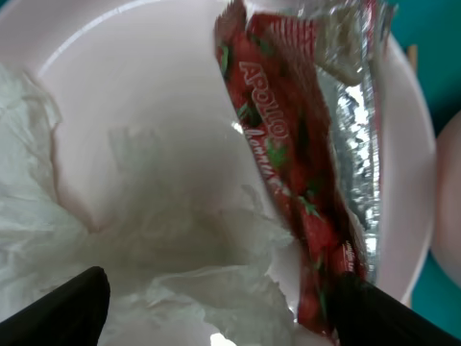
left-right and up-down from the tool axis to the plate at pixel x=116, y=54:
4.3 centimeters left and 6.0 centimeters up
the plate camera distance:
12.8 centimeters
